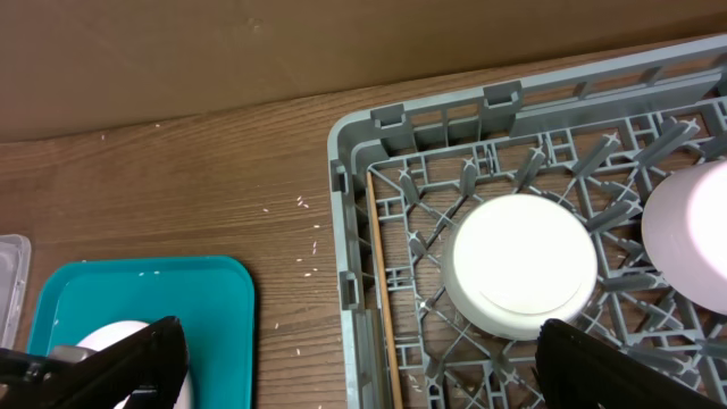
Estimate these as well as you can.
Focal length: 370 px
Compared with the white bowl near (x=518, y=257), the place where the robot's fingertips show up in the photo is lower.
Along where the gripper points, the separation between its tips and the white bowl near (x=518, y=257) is 15.4 cm.
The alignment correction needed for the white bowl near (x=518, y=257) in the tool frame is 11.3 cm right and 7.5 cm down.
